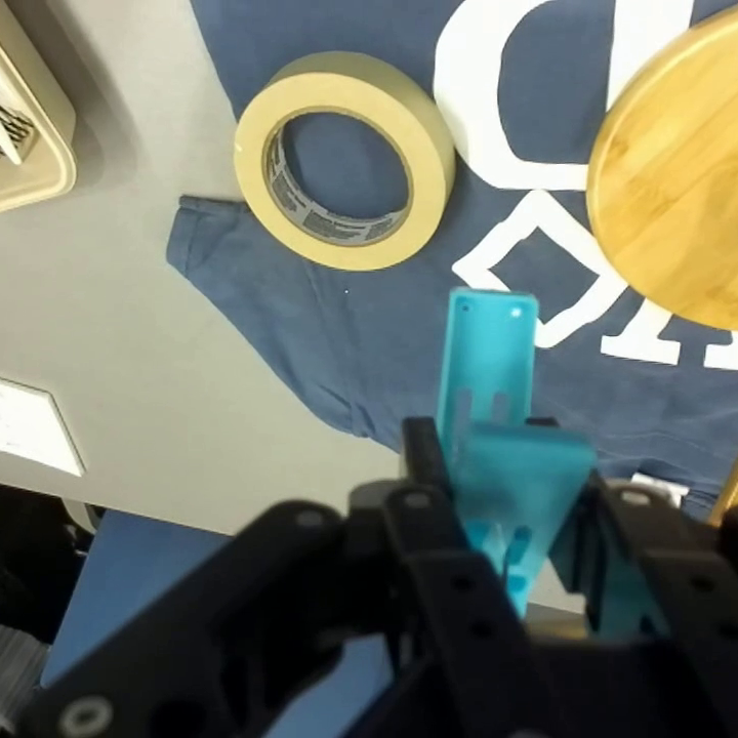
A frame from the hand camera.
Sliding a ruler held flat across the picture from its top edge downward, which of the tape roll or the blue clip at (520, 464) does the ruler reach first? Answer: the tape roll
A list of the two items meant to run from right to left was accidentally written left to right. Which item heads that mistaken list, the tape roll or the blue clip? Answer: the tape roll
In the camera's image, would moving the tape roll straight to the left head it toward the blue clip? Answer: no
